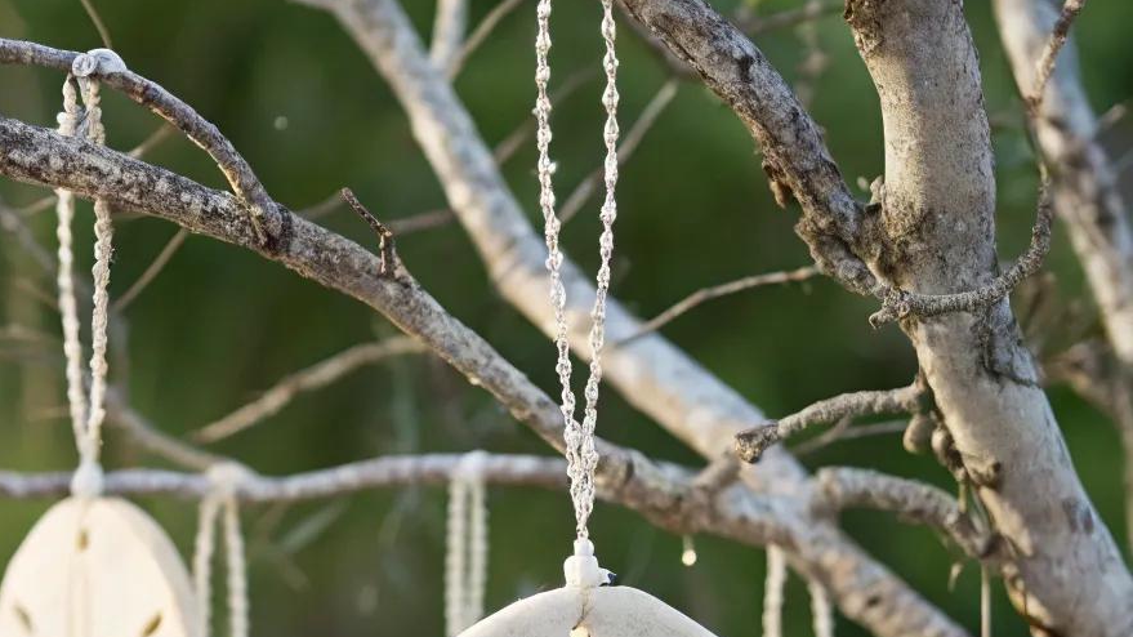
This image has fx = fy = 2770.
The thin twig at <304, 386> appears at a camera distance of 24 inches.
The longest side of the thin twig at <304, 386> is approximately 2 inches.
